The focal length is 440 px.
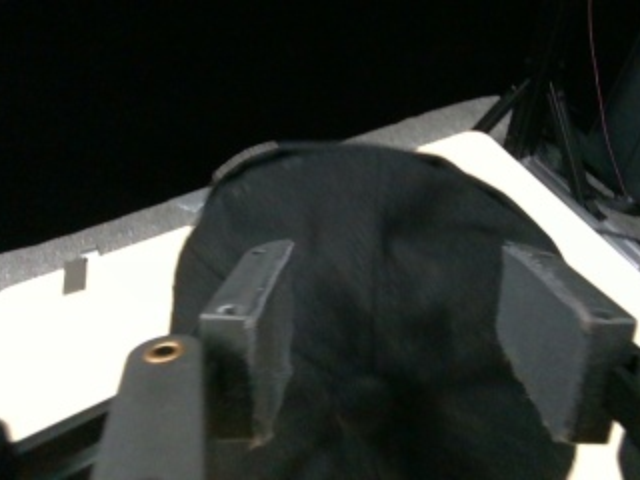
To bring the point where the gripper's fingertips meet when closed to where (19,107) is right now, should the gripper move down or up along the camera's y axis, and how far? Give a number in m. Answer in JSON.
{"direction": "up", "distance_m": 0.282}

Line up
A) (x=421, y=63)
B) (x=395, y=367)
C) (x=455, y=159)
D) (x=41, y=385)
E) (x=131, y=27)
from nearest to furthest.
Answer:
(x=395, y=367) → (x=41, y=385) → (x=455, y=159) → (x=131, y=27) → (x=421, y=63)

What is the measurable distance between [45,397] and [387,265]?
15.36 inches

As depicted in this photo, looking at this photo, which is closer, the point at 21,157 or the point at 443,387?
the point at 443,387

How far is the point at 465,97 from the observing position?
1329mm

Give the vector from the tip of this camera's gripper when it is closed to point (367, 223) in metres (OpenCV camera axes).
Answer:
(-0.003, -0.012, 0.023)

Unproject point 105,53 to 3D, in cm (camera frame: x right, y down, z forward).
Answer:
(-43.7, -38.3, 92.0)

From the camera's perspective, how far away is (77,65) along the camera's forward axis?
0.920 meters

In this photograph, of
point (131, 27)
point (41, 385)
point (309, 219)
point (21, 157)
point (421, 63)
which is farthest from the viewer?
point (421, 63)

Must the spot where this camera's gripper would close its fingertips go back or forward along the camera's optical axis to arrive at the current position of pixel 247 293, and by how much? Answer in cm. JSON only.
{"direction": "back", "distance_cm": 3.4}

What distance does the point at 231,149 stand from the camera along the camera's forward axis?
1.188m

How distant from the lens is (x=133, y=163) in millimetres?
1123

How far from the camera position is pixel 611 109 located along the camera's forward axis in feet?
3.912

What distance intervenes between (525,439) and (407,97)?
1239 millimetres

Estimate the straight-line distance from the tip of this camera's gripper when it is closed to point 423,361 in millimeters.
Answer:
32

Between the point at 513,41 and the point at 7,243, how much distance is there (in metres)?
1.487

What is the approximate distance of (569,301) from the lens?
71mm

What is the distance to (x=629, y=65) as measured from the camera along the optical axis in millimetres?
1094

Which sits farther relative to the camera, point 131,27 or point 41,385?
point 131,27

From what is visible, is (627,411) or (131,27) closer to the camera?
(627,411)

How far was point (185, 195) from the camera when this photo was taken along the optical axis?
1.258m

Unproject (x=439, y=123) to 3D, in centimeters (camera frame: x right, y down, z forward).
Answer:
(39.5, -38.7, 141.1)

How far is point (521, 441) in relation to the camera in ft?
0.427

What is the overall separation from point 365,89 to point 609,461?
41.67 inches

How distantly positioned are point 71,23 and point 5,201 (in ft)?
1.565

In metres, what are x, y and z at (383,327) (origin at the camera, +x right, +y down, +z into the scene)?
(0.018, 0.024, 0.121)

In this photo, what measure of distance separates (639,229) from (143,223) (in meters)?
1.470
